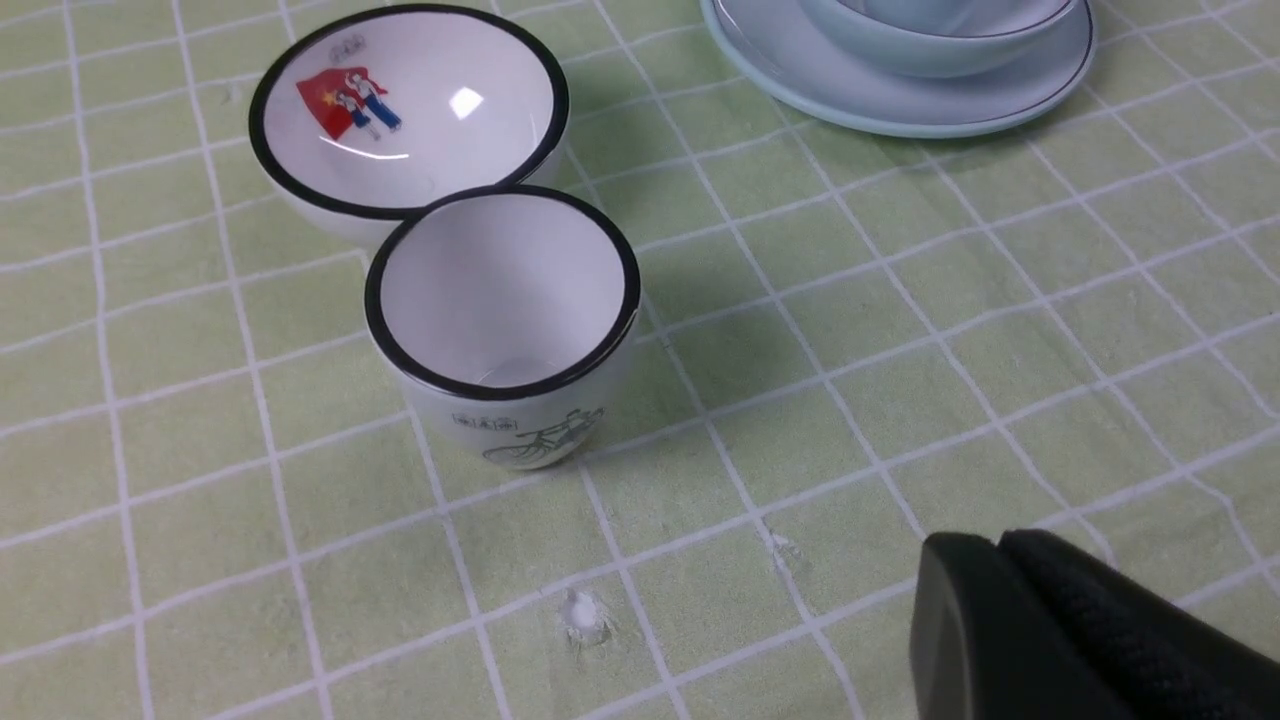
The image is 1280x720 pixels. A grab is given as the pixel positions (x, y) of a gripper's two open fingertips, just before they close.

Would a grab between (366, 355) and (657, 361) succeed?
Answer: Yes

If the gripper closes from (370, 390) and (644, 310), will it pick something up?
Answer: Yes

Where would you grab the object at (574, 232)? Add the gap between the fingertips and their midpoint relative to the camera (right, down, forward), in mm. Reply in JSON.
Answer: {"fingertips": [[371, 384], [656, 337]], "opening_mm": 90, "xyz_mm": [-40, -3, 284]}

